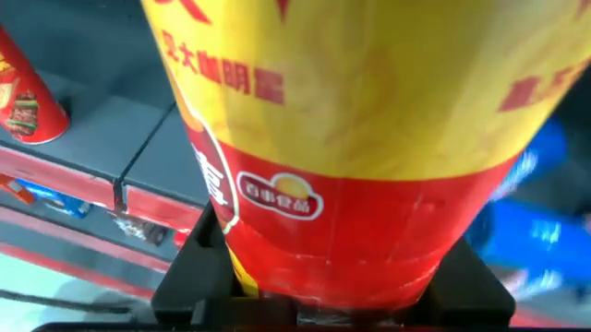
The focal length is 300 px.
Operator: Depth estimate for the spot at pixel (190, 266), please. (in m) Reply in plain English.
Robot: The estimated depth of the spot at pixel (190, 266) from the camera is 0.081 m.
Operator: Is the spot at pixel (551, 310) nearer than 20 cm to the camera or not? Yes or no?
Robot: No.
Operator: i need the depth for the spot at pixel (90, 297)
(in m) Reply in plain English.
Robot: The camera sees the spot at pixel (90, 297) at a depth of 1.127 m.
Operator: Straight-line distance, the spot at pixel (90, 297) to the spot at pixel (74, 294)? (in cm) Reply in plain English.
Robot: Taking depth into account, the spot at pixel (90, 297) and the spot at pixel (74, 294) are 5.9 cm apart.
